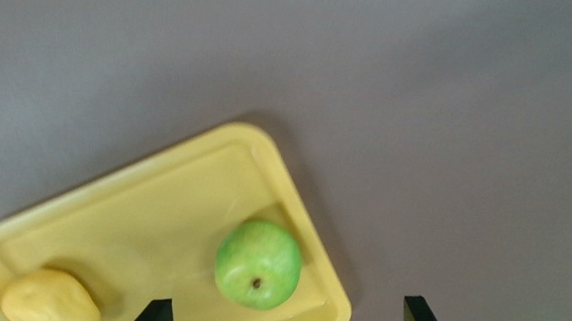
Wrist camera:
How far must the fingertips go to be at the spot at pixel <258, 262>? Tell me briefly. Roughly 183 mm.
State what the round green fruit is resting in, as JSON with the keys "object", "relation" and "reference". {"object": "green fruit", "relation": "in", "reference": "yellow tray"}
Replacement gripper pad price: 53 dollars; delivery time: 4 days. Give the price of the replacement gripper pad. 53 dollars
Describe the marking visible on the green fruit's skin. a small dark brown spot
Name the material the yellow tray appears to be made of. plastic
